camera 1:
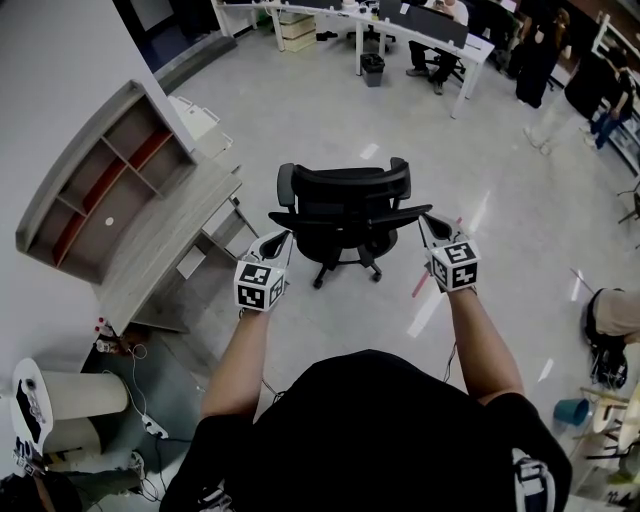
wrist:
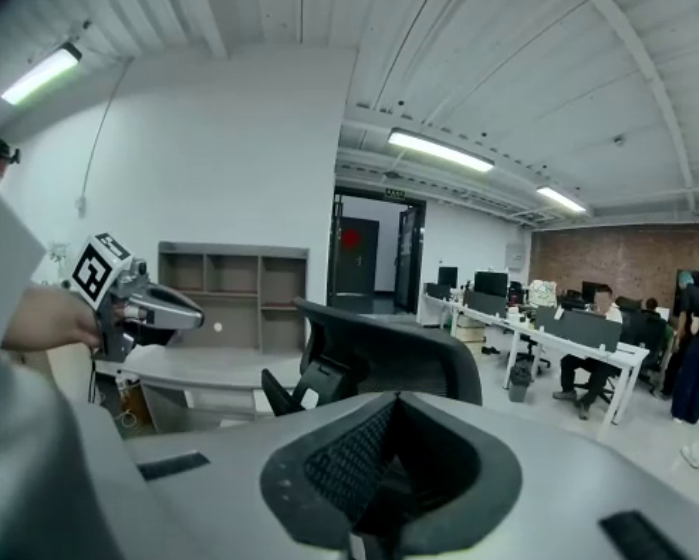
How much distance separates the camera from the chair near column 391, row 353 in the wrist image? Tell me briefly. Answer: Close to 0.27 m.
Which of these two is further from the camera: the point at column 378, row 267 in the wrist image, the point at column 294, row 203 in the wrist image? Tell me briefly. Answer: Farther: the point at column 378, row 267 in the wrist image
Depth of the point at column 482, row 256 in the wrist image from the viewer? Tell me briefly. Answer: The point at column 482, row 256 in the wrist image sits about 4.21 m away.
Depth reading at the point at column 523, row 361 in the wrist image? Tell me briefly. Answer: About 2.17 m from the camera.
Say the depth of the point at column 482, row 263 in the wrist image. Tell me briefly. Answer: 4.23 m.
